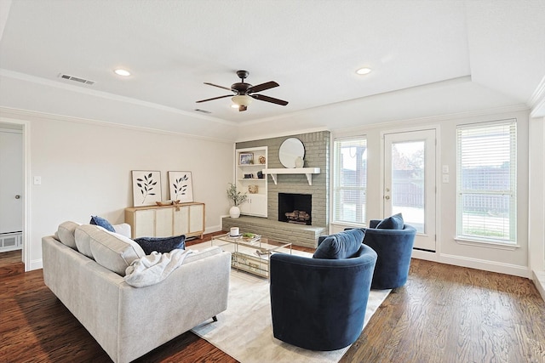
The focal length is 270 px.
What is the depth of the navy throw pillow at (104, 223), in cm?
277.9
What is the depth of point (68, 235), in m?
2.578
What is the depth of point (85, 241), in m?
2.287
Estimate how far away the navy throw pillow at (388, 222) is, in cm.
324.2
